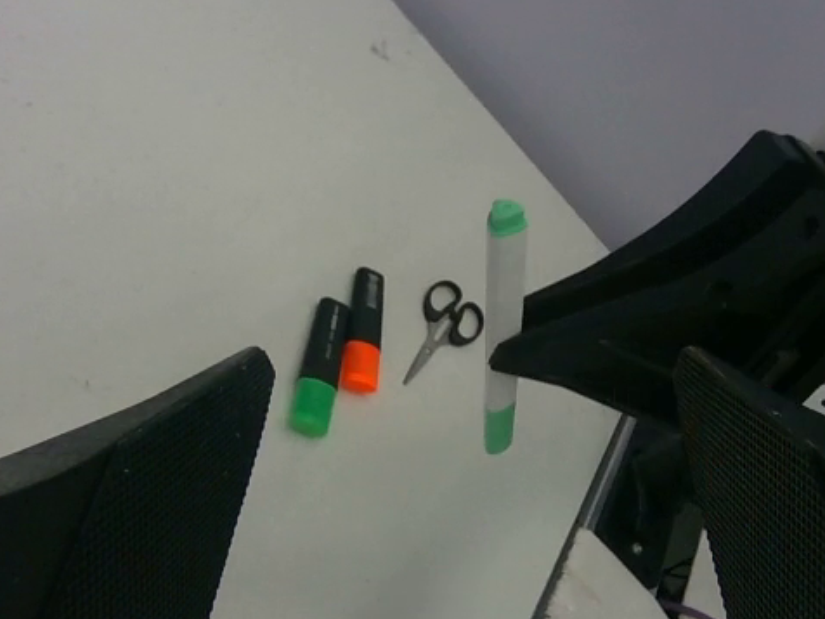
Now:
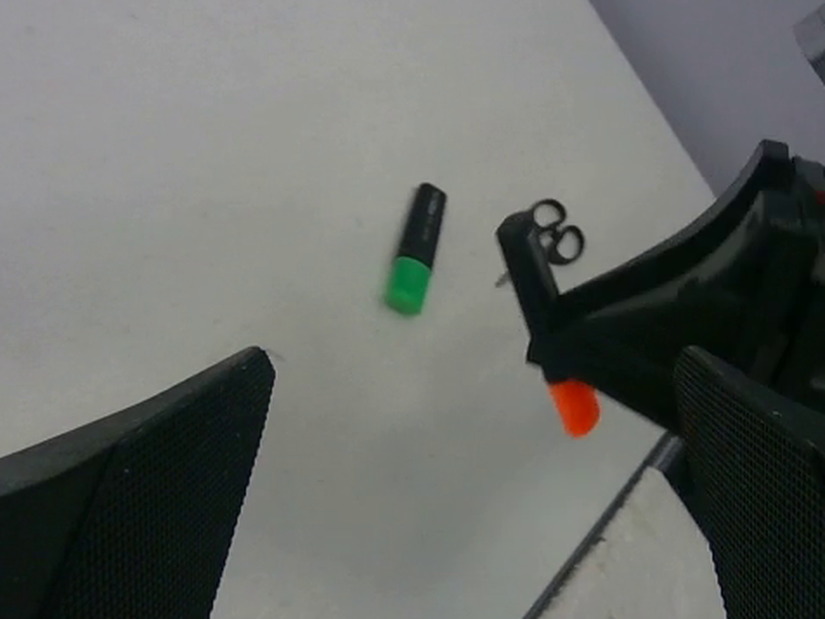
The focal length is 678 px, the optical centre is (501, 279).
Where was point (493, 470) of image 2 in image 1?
[429, 577]
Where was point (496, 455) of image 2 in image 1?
[430, 559]
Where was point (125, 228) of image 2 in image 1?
out of view
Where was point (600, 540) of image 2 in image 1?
[546, 617]
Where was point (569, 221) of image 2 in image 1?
[465, 299]
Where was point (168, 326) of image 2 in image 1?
hidden
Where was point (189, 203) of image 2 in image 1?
[66, 375]
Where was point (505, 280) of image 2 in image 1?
[411, 374]
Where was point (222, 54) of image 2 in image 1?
[78, 201]
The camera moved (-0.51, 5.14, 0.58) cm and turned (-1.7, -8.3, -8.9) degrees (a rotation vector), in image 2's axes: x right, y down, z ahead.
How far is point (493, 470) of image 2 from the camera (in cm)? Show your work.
Match in image 1: (429, 577)
Lens distortion: small
Corrected for the turn = (429, 577) rotated by (1.7, 8.3, 8.9) degrees = (485, 544)
Parallax in y = 544 - 470 = 74 px
Pixels from centre = 544 - 279 = 265 px
Depth = (focal length * move down - pixels from centre * move ahead) / parallax = (678 * 5.14 - 265 * 0.58) / 74 = (3484.92 - 153.7) / 74 = 3331.22 / 74 = 45.0 cm
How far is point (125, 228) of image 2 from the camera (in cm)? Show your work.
Match in image 1: out of view, so can't triangulate
Depth ~ 35.9 cm
